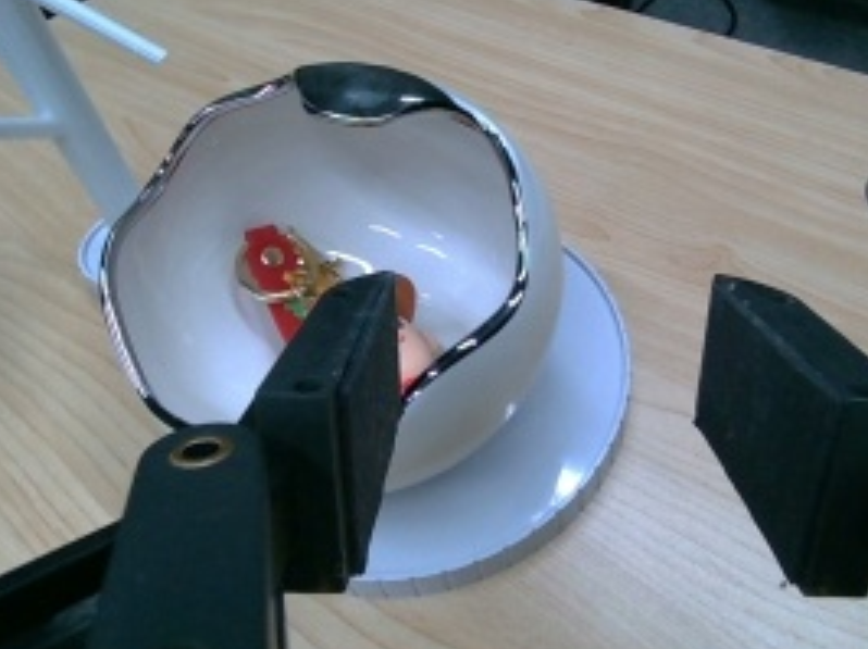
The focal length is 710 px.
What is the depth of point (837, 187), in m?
0.328
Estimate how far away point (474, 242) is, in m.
0.252
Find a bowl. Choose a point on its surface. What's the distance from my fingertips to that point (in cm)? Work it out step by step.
Where the fingertips would meet: pixel (550, 347), depth ≈ 11.2 cm
Bowl: pixel (344, 167), depth ≈ 26.2 cm
Ahead = object depth - fingertip depth = 26.2 - 11.2 = 15.0 cm
Right of the fingertips ≈ -6.4 cm
Down from the fingertips ≈ -5.8 cm
Straight-line distance = sqrt(ahead^2 + right^2 + down^2) = sqrt(15.0^2 + (-6.4)^2 + (-5.8)^2) = 17.3 cm
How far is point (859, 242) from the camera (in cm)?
30.6
